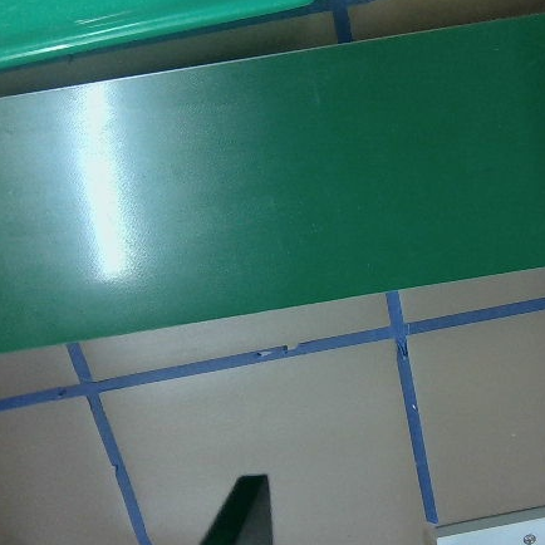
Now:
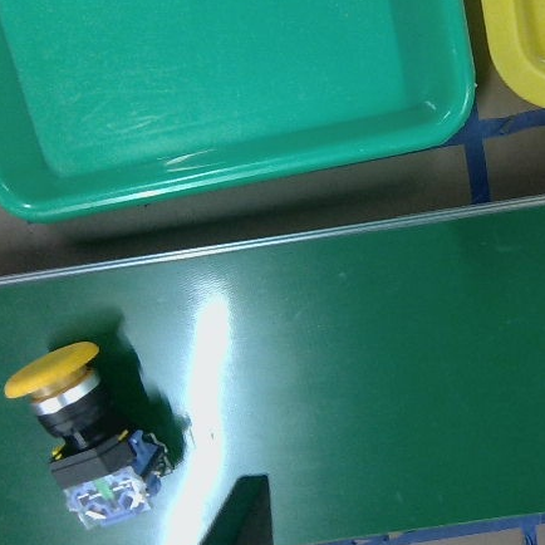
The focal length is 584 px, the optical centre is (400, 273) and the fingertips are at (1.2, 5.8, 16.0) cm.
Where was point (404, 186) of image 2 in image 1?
[283, 44]
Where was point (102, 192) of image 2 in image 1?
[31, 44]
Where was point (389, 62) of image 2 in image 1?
out of view
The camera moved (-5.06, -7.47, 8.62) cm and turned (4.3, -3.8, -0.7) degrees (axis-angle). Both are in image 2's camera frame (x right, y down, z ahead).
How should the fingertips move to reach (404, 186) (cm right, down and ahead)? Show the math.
Same point in image 1: (283, 44)
Lens distortion: small
With the camera's turn undone = (283, 44) rotated by (-4.3, 3.8, 0.7) degrees = (328, 94)
Disparity in y = 94 - 186 = -92 px
Pixels from centre = 94 - 273 = -179 px
Depth = (focal length * move down - pixels from centre * move ahead) / disparity = (584 * (-7.47) - (-179) * 8.62) / (-92) = (-4362.48 - (-1542.98)) / (-92) = -2819.5 / (-92) = 30.6 cm
Right of the camera = (x - centre x) * depth / focal length = (404 - 400) * 30.6 / 584 = 0.2 cm
Down from the camera = (y - centre y) * depth / focal length = (186 - 273) * 30.6 / 584 = -4.6 cm
From the fingertips = (right, down, depth) - fingertips = (0.2, -4.6, 30.6) - (1.2, 5.8, 16.0) = (-1.0, -10.4, 14.6) cm
Would closing now pinch that exact spot? no
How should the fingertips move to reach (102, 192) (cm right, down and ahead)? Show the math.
Same point in image 1: (31, 44)
Lens distortion: small
With the camera's turn undone = (31, 44) rotated by (-4.3, 3.8, 0.7) degrees = (94, 97)
Disparity in y = 97 - 192 = -95 px
Pixels from centre = 97 - 273 = -176 px
Depth = (focal length * move down - pixels from centre * move ahead) / disparity = (584 * (-7.47) - (-176) * 8.62) / (-95) = (-4362.48 - (-1517.12)) / (-95) = -2845.36 / (-95) = 30.0 cm
Right of the camera = (x - centre x) * depth / focal length = (102 - 400) * 30.0 / 584 = -15.3 cm
Down from the camera = (y - centre y) * depth / focal length = (192 - 273) * 30.0 / 584 = -4.2 cm
From the fingertips = (right, down, depth) - fingertips = (-15.3, -4.2, 30.0) - (1.2, 5.8, 16.0) = (-16.5, -10.0, 14.0) cm
Would closing now pinch that exact spot? no
